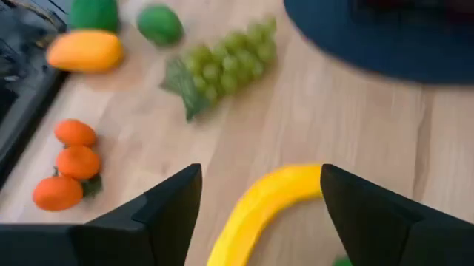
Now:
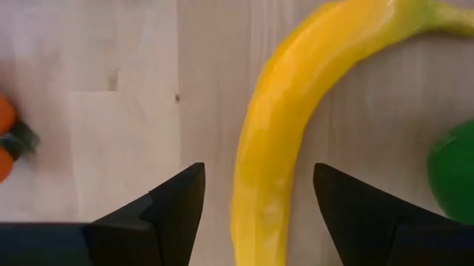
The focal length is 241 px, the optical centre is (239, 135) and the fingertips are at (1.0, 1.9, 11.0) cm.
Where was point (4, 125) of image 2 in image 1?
[87, 173]
